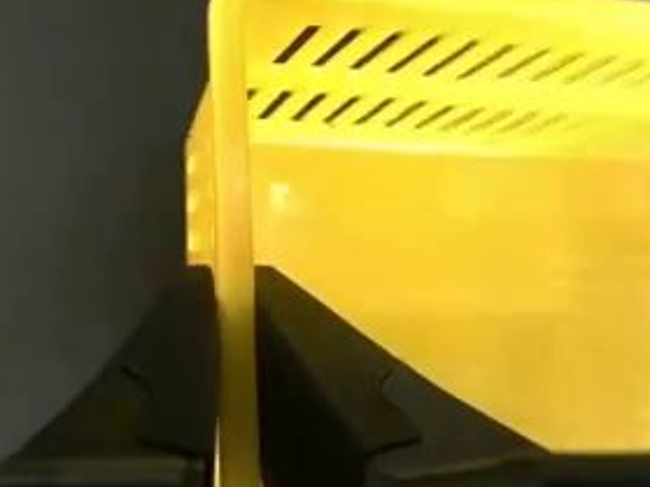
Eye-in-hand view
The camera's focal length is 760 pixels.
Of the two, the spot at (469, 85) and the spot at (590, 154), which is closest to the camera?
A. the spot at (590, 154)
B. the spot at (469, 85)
B
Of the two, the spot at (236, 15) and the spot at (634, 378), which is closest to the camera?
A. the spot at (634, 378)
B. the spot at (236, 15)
B
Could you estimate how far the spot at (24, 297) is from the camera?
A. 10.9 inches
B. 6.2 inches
B
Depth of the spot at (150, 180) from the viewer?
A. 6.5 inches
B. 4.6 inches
A
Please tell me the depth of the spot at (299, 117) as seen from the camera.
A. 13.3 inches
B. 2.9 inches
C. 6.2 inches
C
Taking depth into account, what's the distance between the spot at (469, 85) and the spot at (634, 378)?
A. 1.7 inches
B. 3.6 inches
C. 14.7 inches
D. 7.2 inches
B
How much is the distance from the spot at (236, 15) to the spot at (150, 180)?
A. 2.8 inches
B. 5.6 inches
A
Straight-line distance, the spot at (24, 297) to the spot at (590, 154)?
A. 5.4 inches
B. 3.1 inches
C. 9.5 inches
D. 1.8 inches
A
